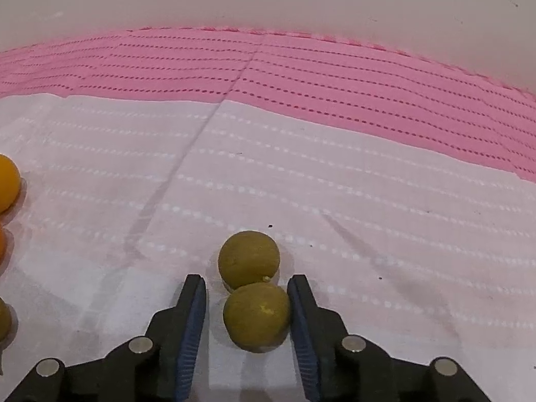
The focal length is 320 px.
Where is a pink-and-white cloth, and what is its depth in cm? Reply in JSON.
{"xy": [464, 217], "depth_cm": 16.9}
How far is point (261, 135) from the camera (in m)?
0.208
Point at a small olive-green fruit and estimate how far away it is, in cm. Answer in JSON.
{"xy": [248, 257], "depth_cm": 12.8}
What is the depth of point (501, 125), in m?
0.233
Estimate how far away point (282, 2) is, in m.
0.302
